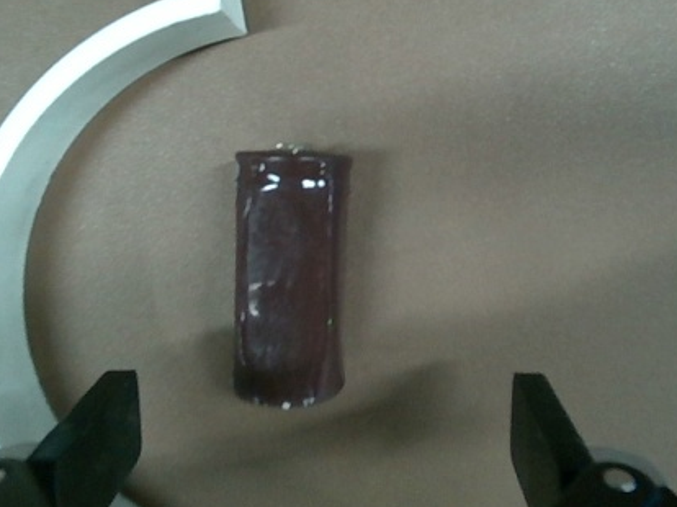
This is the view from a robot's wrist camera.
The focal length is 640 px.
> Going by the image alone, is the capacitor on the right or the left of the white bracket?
right
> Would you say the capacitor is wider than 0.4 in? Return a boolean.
true
